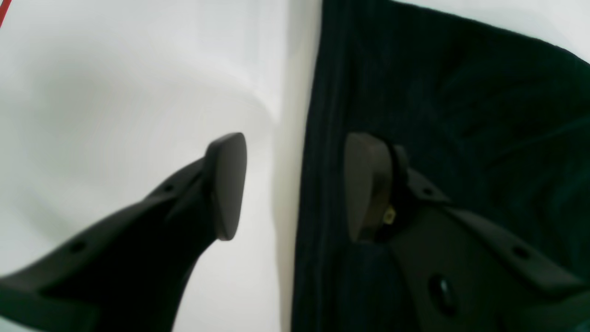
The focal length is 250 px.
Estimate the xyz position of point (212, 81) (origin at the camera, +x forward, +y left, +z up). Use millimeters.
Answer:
(137, 48, 48)

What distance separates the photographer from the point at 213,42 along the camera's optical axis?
13.7 centimetres

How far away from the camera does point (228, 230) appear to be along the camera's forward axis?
95 mm

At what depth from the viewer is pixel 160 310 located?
6.9 cm

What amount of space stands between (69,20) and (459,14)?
0.224 metres

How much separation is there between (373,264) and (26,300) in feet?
0.469

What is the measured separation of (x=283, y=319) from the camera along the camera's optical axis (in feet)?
0.467

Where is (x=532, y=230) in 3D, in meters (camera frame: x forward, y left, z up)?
(0.166, -0.156, -0.041)

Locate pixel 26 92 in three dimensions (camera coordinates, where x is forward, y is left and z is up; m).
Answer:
(0.128, 0.143, 0.040)

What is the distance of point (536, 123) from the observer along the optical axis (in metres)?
0.164

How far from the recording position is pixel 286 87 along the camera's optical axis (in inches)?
5.56

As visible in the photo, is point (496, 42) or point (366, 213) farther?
point (496, 42)

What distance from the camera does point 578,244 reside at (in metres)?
0.171

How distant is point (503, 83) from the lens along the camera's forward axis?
159mm

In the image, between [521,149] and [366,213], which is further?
[521,149]

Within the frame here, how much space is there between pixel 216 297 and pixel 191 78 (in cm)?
12.1

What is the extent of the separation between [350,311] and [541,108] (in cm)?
18.2

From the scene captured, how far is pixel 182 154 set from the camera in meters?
0.136

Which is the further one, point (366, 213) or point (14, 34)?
point (14, 34)

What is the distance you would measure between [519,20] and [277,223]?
0.202 meters

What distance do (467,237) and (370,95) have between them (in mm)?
103
